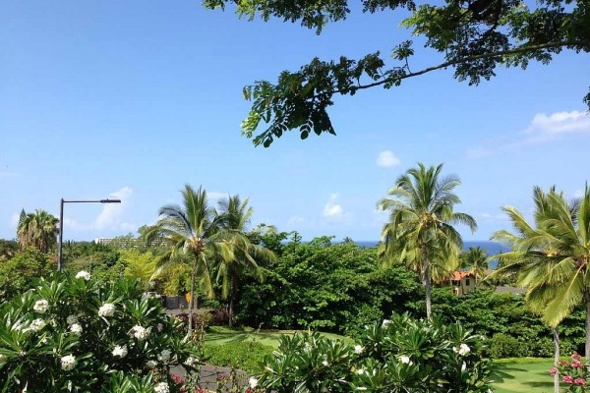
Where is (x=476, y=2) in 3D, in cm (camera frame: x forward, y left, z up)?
(505, -174, 186)

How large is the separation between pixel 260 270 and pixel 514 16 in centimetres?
2589

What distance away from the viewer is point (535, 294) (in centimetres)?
1734

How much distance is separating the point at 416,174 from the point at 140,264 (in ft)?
65.4

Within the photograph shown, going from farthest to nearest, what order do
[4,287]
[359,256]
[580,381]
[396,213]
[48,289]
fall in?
[359,256]
[396,213]
[4,287]
[580,381]
[48,289]

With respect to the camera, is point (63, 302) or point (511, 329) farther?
point (511, 329)

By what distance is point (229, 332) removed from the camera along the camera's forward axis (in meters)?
29.0

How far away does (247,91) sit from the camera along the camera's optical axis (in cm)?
420

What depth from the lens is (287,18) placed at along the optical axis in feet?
17.3

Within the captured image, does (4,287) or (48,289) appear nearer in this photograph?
(48,289)

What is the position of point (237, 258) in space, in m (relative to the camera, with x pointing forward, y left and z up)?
(29.67, 3.24, -3.51)

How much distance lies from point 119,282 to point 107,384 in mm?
942

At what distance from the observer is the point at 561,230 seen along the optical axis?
16672mm

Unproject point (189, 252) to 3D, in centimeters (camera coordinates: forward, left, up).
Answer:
(2714, 544, -286)

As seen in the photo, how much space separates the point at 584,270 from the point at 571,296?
103cm

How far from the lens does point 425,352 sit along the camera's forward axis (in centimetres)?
522

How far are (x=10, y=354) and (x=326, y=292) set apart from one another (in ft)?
92.4

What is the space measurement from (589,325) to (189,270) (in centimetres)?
2455

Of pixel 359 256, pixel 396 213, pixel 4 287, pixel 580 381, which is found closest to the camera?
pixel 580 381

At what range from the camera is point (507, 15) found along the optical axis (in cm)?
547

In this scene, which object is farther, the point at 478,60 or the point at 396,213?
the point at 396,213

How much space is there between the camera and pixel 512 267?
19.2 metres

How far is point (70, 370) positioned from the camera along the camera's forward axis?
414 cm
